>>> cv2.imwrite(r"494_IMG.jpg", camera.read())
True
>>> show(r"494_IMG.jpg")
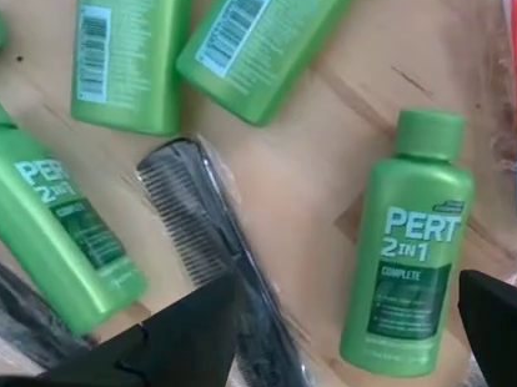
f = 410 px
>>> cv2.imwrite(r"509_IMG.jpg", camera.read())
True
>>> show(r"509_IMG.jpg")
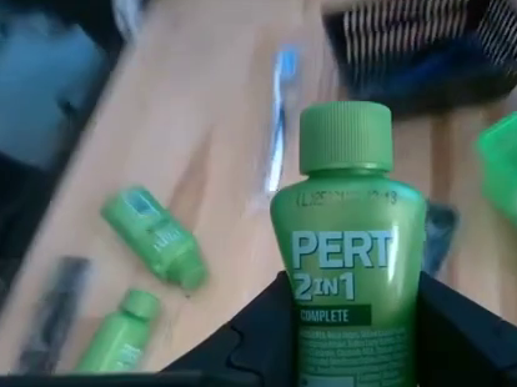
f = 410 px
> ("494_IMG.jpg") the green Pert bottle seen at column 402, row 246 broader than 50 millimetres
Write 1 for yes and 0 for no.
0
